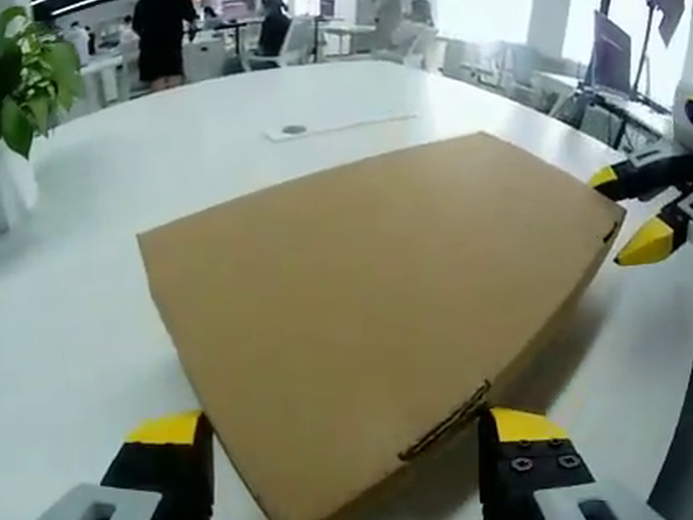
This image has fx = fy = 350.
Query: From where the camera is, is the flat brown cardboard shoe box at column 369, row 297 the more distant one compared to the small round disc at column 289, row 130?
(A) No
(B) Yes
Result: (A) No
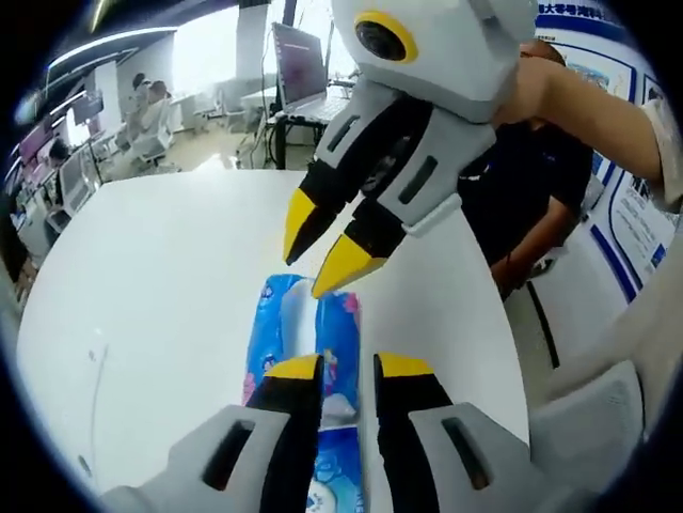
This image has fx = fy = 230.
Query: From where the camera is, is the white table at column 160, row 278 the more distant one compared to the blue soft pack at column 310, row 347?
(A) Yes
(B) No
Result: (A) Yes
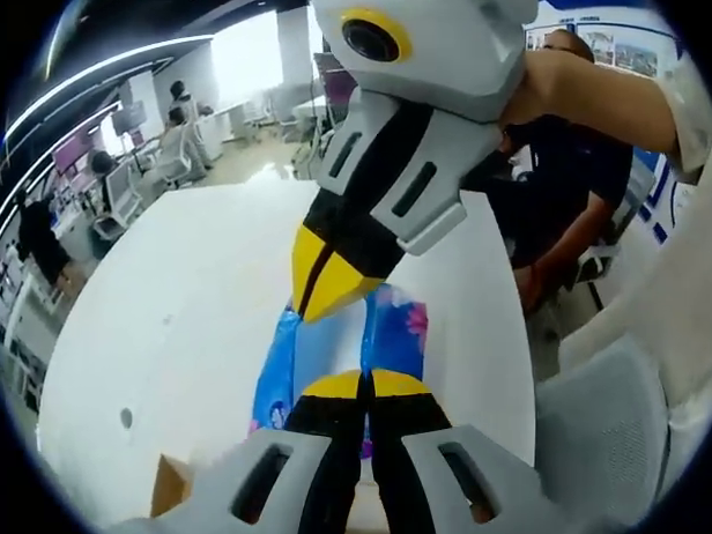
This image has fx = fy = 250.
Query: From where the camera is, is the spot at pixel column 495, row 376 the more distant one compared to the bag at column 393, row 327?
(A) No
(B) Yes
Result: (B) Yes
